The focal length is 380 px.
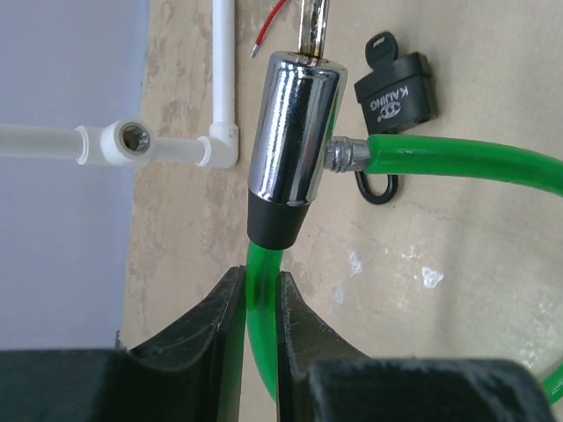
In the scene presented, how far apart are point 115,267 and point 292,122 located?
0.699m

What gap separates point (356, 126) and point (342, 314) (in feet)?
0.565

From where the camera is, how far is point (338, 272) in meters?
0.353

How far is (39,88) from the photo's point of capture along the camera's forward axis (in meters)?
0.545

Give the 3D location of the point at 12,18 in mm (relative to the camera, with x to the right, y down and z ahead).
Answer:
(-361, -258, 503)

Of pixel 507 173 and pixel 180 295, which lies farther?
pixel 180 295

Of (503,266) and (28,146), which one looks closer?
(503,266)

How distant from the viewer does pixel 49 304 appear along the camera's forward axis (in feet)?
2.091

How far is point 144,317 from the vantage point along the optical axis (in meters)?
0.630

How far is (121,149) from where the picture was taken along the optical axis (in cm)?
31.3

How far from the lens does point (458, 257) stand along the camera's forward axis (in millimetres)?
278

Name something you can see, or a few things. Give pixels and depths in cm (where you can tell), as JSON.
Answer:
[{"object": "chrome lock cylinder", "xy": [295, 145], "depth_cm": 9.8}, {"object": "key", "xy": [314, 26], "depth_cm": 9.1}, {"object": "green cable", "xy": [518, 163]}]

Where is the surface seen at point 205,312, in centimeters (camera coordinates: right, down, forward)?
(-1.9, 2.6, 9.6)

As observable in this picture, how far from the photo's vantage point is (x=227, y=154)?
1.397 ft

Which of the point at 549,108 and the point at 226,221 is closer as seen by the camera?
the point at 549,108

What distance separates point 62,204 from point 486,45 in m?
0.624

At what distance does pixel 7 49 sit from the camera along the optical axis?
0.508 meters

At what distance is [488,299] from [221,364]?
250 mm
